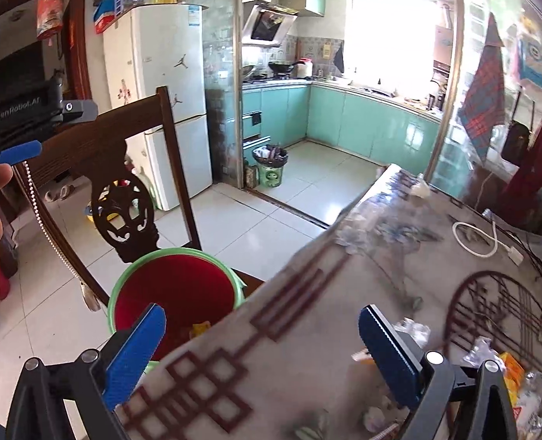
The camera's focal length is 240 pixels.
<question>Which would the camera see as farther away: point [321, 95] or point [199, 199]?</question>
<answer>Point [321, 95].</answer>
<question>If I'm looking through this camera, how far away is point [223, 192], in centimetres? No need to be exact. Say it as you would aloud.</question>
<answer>One hundred eighty-eight centimetres.</answer>
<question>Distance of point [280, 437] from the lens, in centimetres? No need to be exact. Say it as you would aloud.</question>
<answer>Fifteen centimetres.</answer>
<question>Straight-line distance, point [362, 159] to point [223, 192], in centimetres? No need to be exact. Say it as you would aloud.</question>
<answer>One hundred sixty-five centimetres.</answer>
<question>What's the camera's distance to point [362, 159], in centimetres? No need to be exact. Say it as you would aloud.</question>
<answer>Two hundred fifty-five centimetres.</answer>
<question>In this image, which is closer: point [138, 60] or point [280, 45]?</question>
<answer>Point [138, 60].</answer>
